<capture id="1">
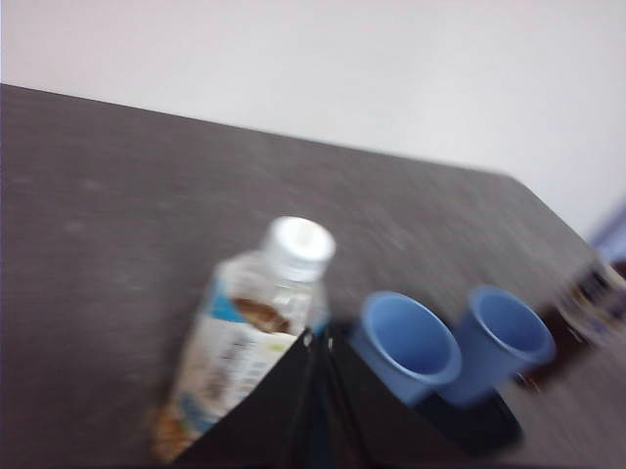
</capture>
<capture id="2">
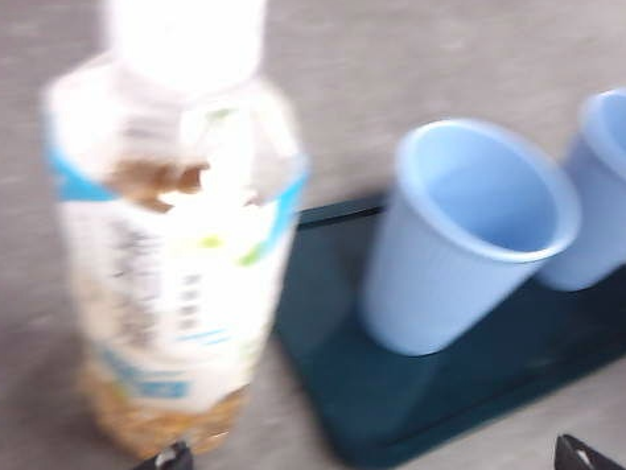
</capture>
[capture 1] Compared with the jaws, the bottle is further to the right in the image.
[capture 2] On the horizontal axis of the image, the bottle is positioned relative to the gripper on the left.
